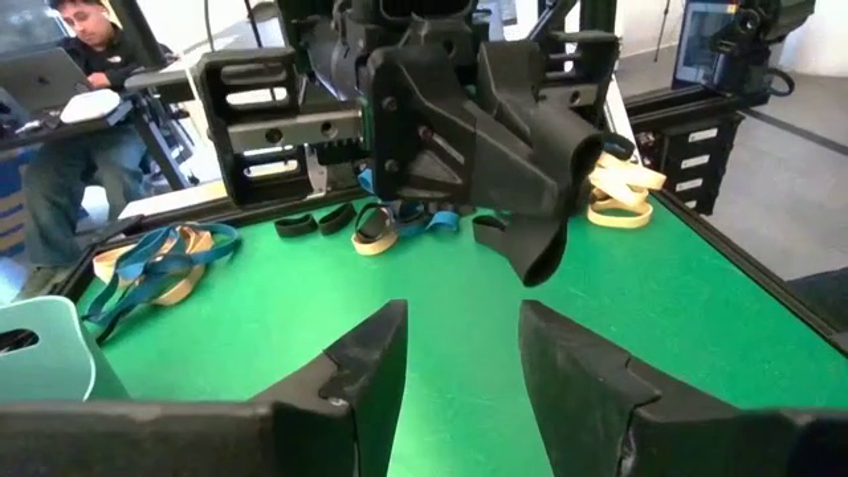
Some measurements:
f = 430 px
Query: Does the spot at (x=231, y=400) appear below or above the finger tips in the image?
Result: below
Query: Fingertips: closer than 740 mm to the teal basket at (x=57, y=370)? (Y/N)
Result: Y
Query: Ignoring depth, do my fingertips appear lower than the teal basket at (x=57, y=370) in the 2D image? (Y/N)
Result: N
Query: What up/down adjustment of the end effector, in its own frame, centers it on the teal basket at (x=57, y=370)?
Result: down: 170 mm
